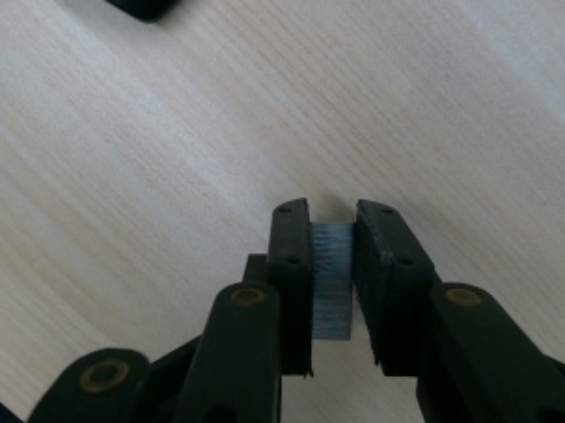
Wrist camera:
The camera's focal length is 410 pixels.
What distance separates the spot at pixel (103, 177) from the camera?
=> 12.4 cm
Tell me the distance between the camera and the spot at pixel (206, 174).
=> 12.0 cm
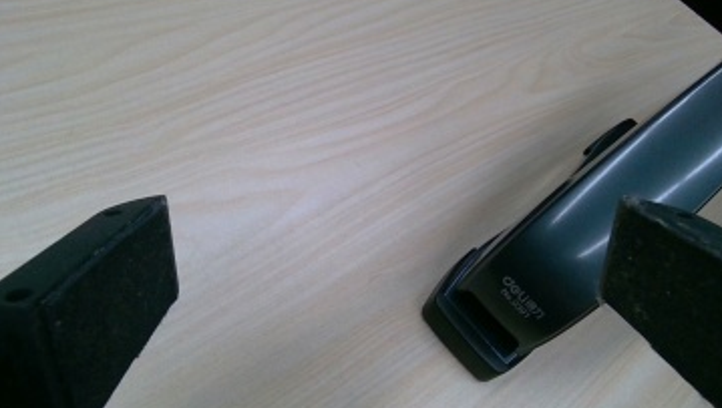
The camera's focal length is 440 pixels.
What distance separates the spot at pixel (580, 278) from the camera?
=> 16.9 cm
Tell me the distance between the camera and the spot at pixel (650, 220).
=> 7.9 cm
